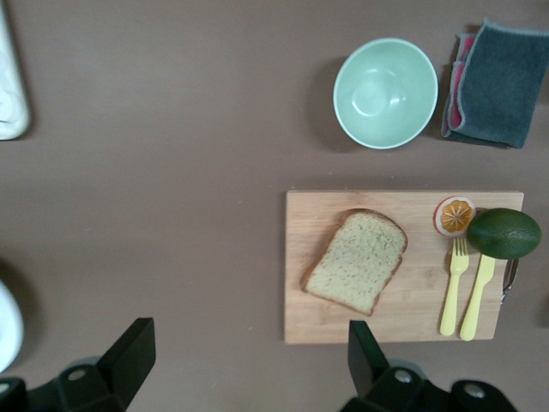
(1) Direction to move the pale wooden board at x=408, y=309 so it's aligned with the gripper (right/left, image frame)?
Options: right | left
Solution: left
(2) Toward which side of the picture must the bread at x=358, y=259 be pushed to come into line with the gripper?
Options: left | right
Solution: left
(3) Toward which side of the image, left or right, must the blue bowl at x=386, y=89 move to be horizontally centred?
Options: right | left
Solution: left
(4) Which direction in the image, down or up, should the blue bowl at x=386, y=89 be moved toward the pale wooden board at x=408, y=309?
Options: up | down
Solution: down
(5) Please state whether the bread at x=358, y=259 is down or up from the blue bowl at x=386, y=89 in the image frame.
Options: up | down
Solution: down
